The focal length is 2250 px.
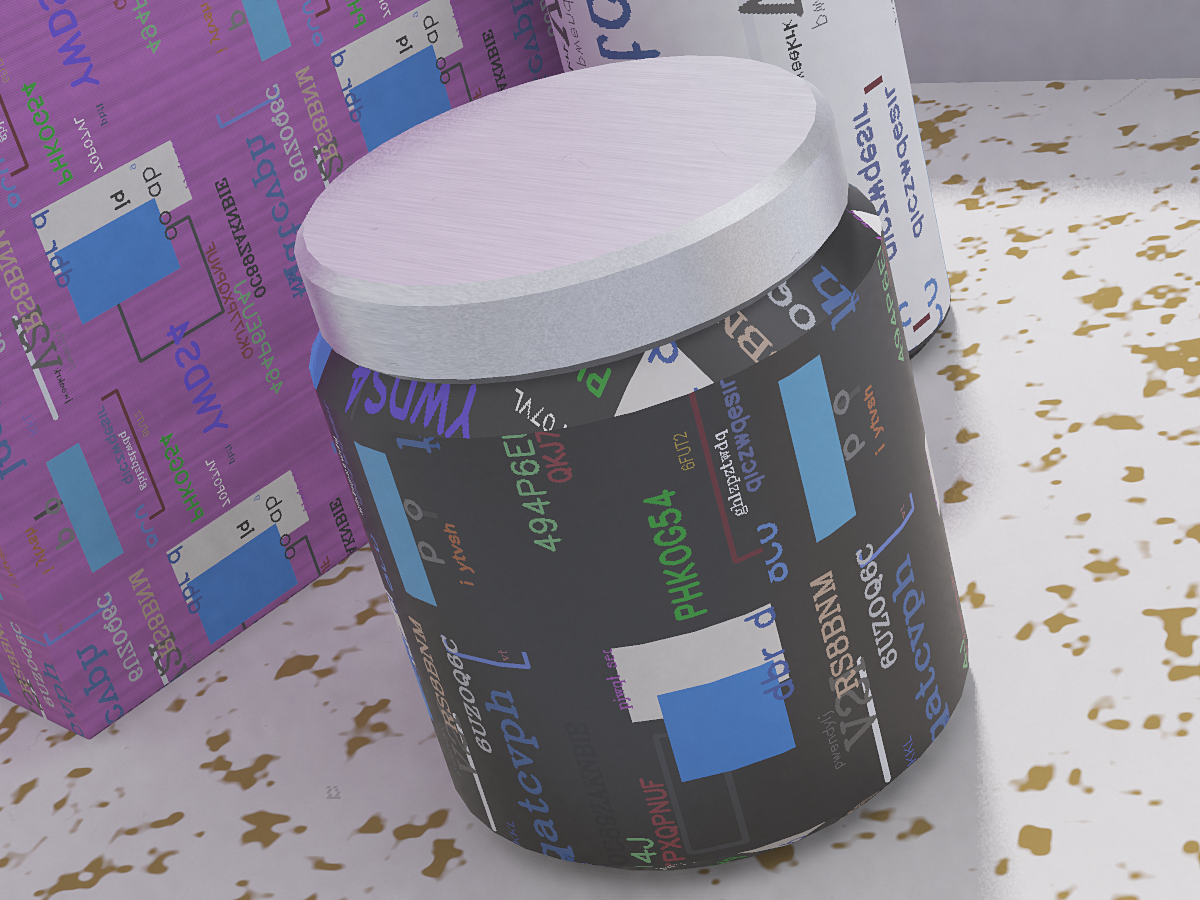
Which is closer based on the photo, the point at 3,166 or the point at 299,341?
the point at 3,166

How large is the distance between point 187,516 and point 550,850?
115 millimetres

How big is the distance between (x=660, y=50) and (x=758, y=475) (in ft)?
0.450

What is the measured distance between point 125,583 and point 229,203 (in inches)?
2.81

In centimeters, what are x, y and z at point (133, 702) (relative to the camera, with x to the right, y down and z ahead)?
(-8.6, 4.6, 41.3)

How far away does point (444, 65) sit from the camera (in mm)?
438

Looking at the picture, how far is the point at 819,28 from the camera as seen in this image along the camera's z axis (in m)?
0.415

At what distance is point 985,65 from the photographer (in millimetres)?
576

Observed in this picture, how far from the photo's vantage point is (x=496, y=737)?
32.8cm

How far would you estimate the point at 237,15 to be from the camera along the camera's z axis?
403 mm

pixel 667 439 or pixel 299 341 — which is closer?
pixel 667 439

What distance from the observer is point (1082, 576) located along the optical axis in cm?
37.6

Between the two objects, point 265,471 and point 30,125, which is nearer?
point 30,125

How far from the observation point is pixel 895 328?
32.2 cm

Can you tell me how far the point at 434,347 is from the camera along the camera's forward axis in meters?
0.296

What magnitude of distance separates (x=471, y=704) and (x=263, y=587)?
0.367 ft

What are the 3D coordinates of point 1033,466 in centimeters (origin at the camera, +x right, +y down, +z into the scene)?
(7.9, 0.3, 41.0)
